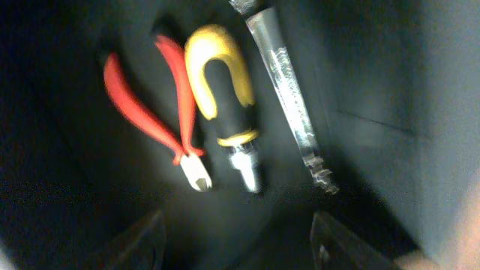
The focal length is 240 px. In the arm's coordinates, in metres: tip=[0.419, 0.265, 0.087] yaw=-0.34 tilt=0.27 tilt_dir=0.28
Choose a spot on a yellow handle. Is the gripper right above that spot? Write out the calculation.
Yellow handle: pixel (211, 45)
Spot straight below the gripper: (211, 150)
Offset right in the picture ~ -0.002 m
Offset up in the picture ~ 0.069 m
Picture right, in the arm's axes = (cos(yaw), sin(yaw)) = (cos(-0.34), sin(-0.34)) = (0.943, -0.333)
Picture up, in the arm's axes = (-sin(yaw), cos(yaw)) = (0.333, 0.943)
Move = offset right * picture right + offset up * picture up = -0.002 * (0.943, -0.333) + 0.069 * (0.333, 0.943) = (0.021, 0.066) m
Target = tip + move = (0.419, 0.265) + (0.021, 0.066) = (0.440, 0.331) m
Length of the move = sqrt(0.021**2 + 0.066**2) = 0.069 m
Lined up (within 0.02 m)? 0.069 >= 0.02, so no
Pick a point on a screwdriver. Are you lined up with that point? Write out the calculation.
Screwdriver: pixel (219, 78)
Spot straight below the gripper: (211, 150)
Offset right in the picture ~ 0.002 m
Offset up in the picture ~ 0.053 m
Picture right, in the arm's axes = (cos(yaw), sin(yaw)) = (cos(-0.34), sin(-0.34)) = (0.943, -0.333)
Picture up, in the arm's axes = (-sin(yaw), cos(yaw)) = (0.333, 0.943)
Move = offset right * picture right + offset up * picture up = 0.002 * (0.943, -0.333) + 0.053 * (0.333, 0.943) = (0.020, 0.049) m
Target = tip + move = (0.419, 0.265) + (0.020, 0.049) = (0.439, 0.314) m
Length of the move = sqrt(0.020**2 + 0.049**2) = 0.053 m
Lined up (within 0.02 m)? 0.053 >= 0.02, so no
